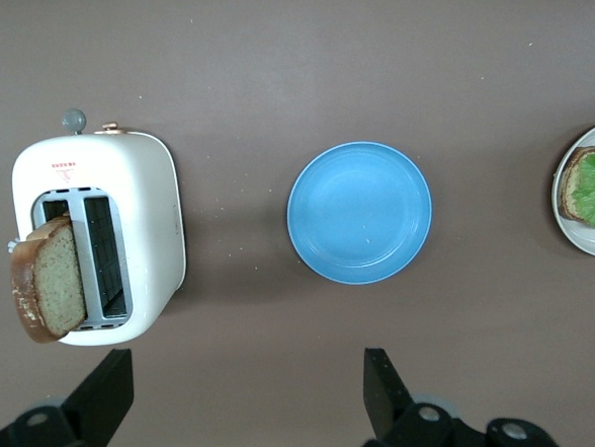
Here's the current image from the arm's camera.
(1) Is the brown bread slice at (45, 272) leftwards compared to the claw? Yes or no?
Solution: Yes
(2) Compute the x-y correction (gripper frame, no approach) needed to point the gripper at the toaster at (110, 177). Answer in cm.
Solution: To line the gripper up with the toaster at (110, 177) in its own frame, it should move 15.2 centimeters to the left and 7.3 centimeters up.
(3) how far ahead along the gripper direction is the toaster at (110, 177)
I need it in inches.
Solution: About 9.0 inches.
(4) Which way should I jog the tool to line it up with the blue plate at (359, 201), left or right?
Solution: Right for the blue plate at (359, 201).
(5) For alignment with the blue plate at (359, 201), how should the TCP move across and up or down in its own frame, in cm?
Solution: Go 12.9 centimeters to the right and 3.9 centimeters up.
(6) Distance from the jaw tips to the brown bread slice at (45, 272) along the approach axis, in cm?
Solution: Estimated 18.1 centimeters.
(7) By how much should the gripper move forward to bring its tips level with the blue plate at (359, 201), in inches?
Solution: 15.4 inches ahead.
